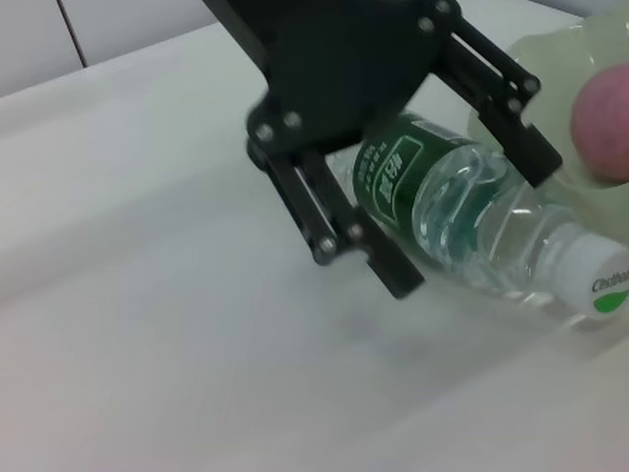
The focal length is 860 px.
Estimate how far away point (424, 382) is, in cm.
36.3
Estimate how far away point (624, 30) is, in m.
0.52
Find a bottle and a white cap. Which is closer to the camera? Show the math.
Bottle: at (438, 187), depth ≈ 39.3 cm
White cap: at (594, 275), depth ≈ 33.8 cm
Compare the depths: 33.8 < 39.3
Closer: white cap
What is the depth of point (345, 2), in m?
0.30
